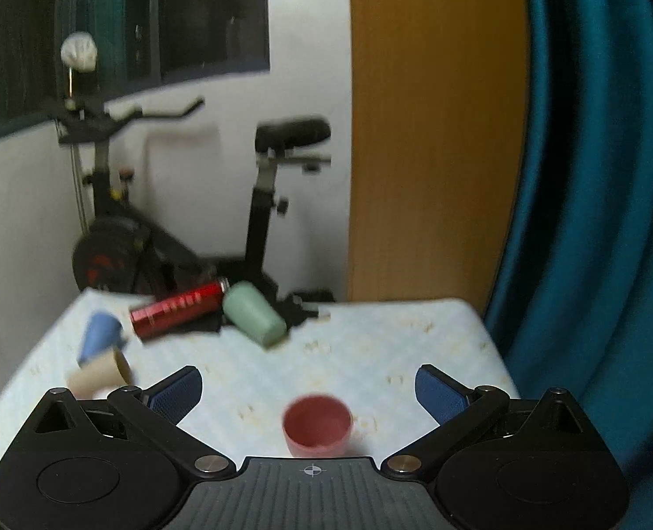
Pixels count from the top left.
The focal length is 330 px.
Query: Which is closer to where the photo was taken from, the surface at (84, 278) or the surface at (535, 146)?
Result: the surface at (535, 146)
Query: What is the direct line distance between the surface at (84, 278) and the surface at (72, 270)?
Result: ~14.7 cm
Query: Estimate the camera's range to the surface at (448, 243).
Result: ~60.3 cm
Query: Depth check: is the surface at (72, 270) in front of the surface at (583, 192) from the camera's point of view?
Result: no
